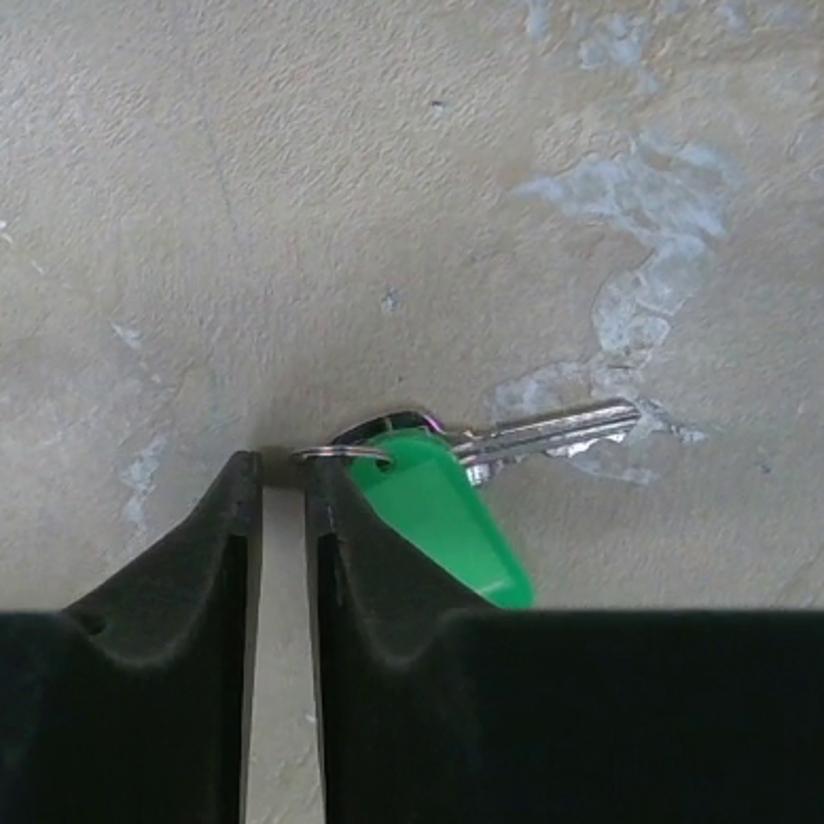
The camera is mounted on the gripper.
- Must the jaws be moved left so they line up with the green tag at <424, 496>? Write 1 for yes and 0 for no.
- 0
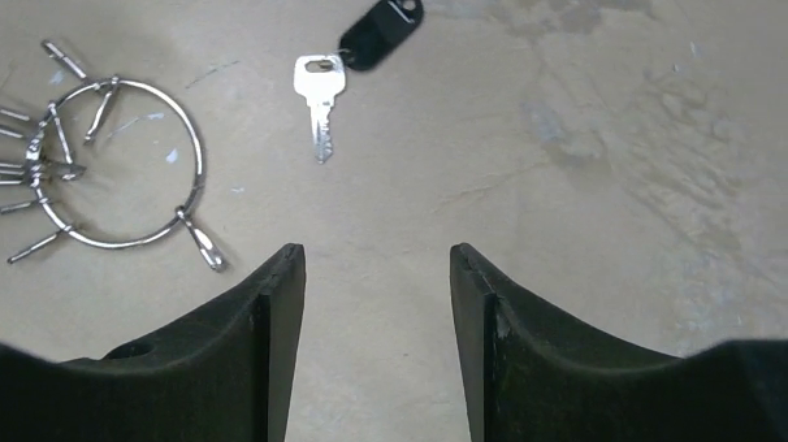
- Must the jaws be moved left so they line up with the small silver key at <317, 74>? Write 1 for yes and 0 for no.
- 1
